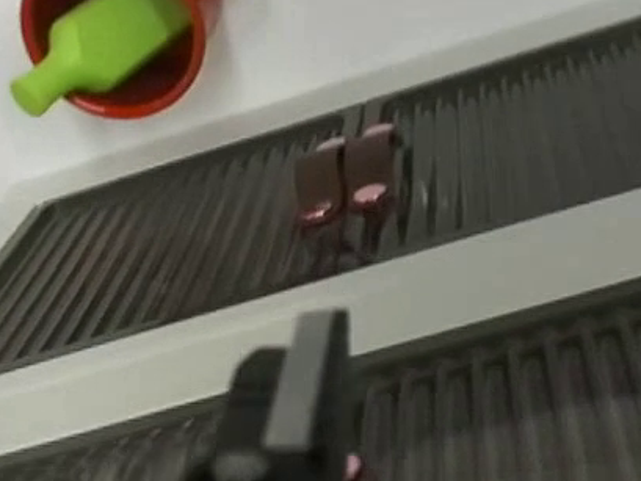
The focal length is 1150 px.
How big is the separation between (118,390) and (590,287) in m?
0.177

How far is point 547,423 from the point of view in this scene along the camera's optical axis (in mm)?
312

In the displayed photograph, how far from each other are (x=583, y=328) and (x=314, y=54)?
366 mm

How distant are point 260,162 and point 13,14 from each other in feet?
0.586

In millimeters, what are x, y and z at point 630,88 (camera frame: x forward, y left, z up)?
(512, -142, 69)

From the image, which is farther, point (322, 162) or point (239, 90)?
point (239, 90)

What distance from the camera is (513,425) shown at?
1.035 ft

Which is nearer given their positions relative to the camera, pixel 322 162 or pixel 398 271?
pixel 398 271

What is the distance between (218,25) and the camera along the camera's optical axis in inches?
26.44

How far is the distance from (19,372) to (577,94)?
27.4cm

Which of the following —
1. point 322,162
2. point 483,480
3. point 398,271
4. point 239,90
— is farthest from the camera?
point 239,90

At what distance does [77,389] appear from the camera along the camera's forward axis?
441mm

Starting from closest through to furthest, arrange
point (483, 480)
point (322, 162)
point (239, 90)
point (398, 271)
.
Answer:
point (483, 480) → point (398, 271) → point (322, 162) → point (239, 90)

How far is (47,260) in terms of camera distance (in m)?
0.603

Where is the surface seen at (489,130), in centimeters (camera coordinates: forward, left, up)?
(53.4, -8.0, 5.2)

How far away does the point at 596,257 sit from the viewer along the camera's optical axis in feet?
1.226

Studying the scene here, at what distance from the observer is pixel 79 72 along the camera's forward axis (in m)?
0.604

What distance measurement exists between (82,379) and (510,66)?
27.8 cm

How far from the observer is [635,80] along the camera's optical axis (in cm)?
51.7

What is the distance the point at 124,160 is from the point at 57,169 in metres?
0.050

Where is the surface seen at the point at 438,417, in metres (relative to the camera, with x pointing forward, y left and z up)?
(0.333, -0.034, -0.052)

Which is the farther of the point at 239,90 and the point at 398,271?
the point at 239,90

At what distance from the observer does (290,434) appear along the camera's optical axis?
12.5cm
